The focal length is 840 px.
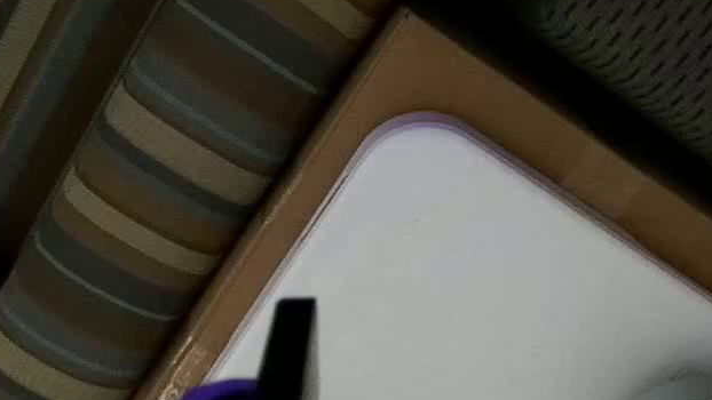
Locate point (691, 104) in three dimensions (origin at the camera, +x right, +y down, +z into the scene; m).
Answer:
(0.233, -0.066, 0.576)

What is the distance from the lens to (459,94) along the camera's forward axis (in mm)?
543

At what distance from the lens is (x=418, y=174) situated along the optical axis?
525mm

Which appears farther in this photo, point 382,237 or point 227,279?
point 227,279

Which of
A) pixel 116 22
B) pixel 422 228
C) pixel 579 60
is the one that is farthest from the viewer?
pixel 116 22

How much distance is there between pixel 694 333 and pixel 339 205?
25.6 centimetres

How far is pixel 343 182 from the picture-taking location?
53.6cm

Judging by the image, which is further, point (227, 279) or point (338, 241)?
point (227, 279)

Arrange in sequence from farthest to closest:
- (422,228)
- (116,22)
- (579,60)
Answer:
(116,22), (579,60), (422,228)

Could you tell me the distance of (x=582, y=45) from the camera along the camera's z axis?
57.5cm

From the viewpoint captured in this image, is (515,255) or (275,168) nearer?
(515,255)

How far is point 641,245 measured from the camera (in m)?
0.560

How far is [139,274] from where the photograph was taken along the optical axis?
2.016ft

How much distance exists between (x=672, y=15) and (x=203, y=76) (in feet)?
1.043

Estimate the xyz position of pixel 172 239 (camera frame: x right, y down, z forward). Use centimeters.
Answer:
(-13.0, 2.9, 60.4)

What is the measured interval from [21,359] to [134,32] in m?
0.293

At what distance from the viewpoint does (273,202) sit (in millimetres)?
581

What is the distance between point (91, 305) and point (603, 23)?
16.33 inches

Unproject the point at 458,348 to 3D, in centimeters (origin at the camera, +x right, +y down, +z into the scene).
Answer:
(6.9, 10.0, 56.1)

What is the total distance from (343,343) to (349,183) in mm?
112

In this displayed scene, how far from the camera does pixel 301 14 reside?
552 mm

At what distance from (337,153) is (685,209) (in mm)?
240

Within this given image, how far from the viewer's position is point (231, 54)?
0.557m
